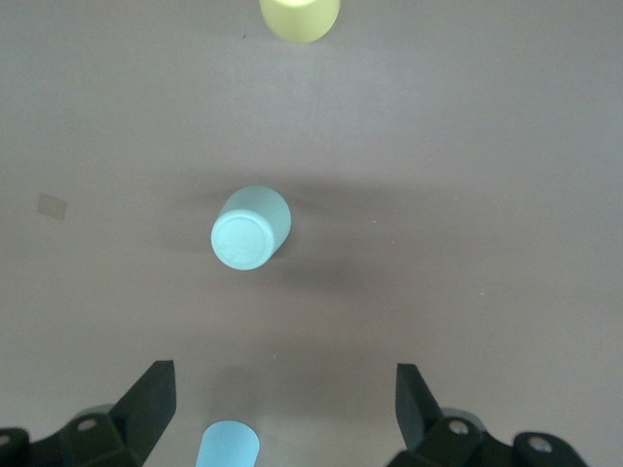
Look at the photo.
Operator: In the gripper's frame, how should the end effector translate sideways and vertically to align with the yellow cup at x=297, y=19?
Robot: left: 1 millimetre and up: 222 millimetres
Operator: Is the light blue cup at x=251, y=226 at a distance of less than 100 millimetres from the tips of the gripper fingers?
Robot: no
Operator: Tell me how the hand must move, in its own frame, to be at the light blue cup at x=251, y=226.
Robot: left: 42 millimetres, up: 48 millimetres and forward: 172 millimetres
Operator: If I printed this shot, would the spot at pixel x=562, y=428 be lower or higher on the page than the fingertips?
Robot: lower
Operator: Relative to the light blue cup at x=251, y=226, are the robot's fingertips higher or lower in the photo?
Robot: lower
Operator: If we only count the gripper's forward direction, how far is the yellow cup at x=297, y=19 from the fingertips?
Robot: 178 millimetres
